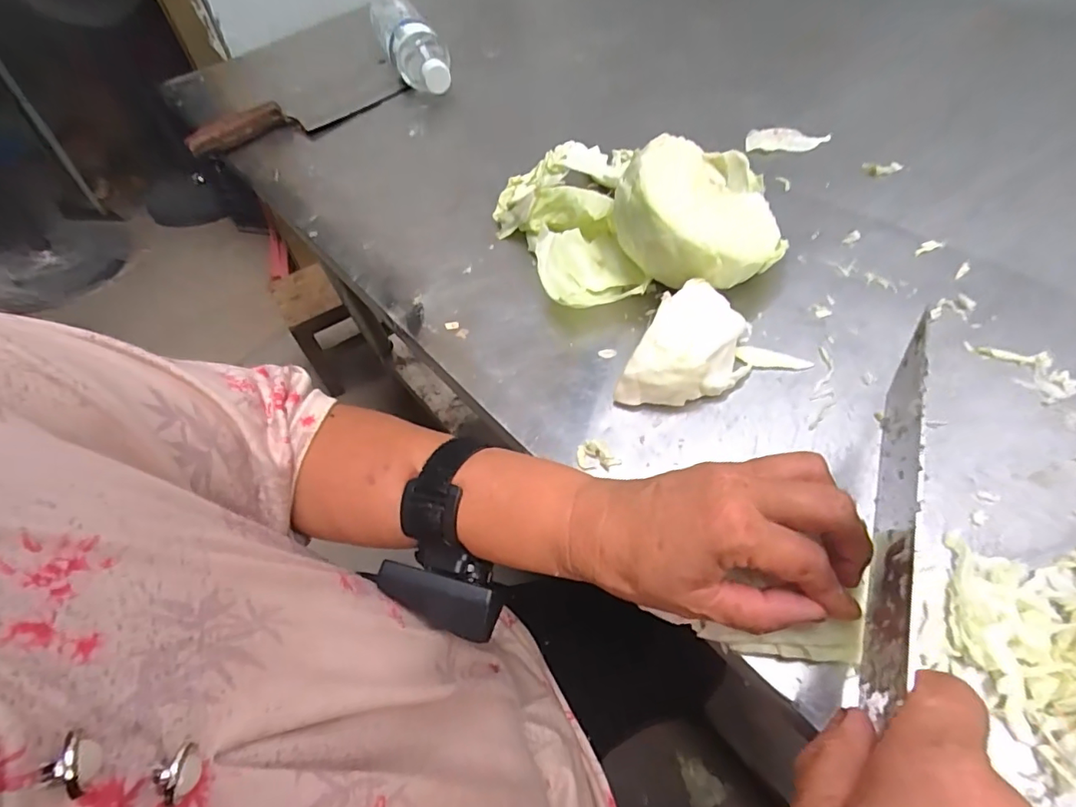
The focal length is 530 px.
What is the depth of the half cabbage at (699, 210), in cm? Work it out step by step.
Endpoints: (610, 217), (775, 218)
Physical size ≈ 12.5 cm
Apparent size = √((775 - 610)² + (218 - 217)²) = 165 px
Distance from the camera = focal length × physical size / apparent size = 530 × 12.5 / 165 = 40.2 cm
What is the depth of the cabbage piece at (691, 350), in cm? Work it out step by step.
Endpoints: (625, 367), (750, 367)
Physical size ≈ 8.5 cm
Apparent size = 750 - 625 = 125 px
Distance from the camera = focal length × physical size / apparent size = 530 × 8.5 / 125 = 36.0 cm
